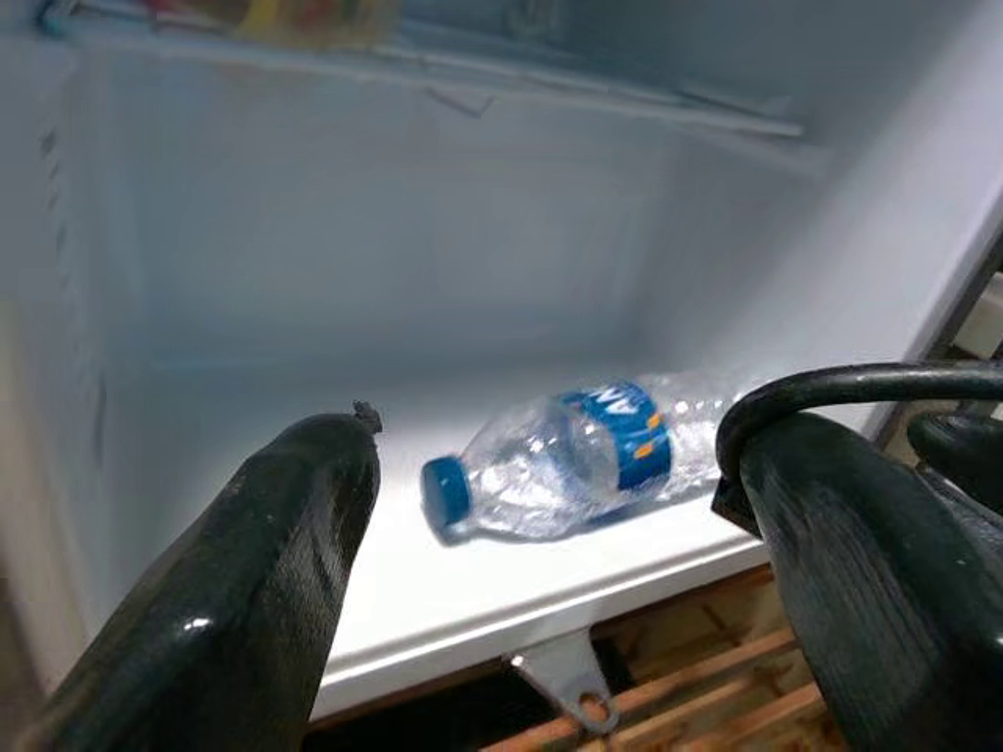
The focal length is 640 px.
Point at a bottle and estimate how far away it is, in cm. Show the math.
Position in the image: (561, 461)
Edges: (575, 392), (604, 514)
Size in the image = √((604 − 575)² + (514 − 392)²) = 125 px
Real size ≈ 6.6 cm
Depth = focal length × real size / size in the image = 640 × 6.6 / 125 = 33.8 cm
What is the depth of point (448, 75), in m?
0.270
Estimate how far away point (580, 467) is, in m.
0.313
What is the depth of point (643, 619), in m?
0.315
